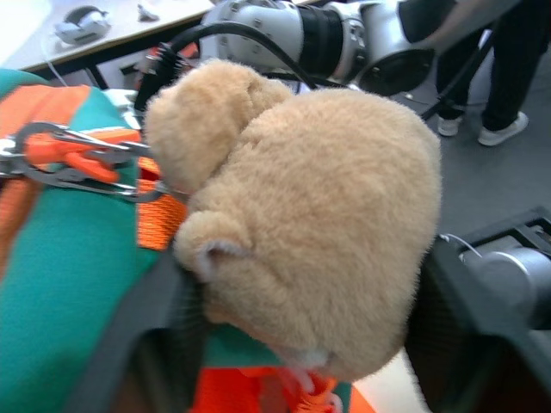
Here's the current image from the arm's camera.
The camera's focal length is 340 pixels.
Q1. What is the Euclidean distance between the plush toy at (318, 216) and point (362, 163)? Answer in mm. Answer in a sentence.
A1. Going straight from the plush toy at (318, 216) to point (362, 163) covers 14 mm.

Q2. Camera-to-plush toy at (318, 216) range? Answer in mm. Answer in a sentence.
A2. The camera is separated from the plush toy at (318, 216) by 68 mm.

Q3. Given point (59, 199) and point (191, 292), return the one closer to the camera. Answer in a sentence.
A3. Of point (59, 199) and point (191, 292), nearest the camera position is point (191, 292).

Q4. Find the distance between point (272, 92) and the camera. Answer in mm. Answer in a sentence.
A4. In this image, the depth of point (272, 92) is roughly 84 mm.

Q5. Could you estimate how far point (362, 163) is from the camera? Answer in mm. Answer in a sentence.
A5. Looking through the camera, point (362, 163) is about 69 mm away.

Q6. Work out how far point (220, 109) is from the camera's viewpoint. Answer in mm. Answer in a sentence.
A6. Point (220, 109) has a depth from the camera of 76 mm.

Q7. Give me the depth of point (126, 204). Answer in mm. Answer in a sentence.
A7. The depth of point (126, 204) is 100 mm.

